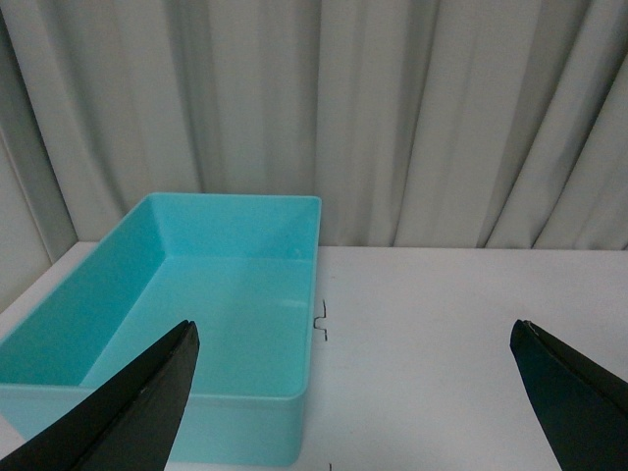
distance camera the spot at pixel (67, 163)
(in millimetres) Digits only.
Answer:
552
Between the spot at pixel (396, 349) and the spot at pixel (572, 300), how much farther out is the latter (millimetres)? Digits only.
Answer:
82
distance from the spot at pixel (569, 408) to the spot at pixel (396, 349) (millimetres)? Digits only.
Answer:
368
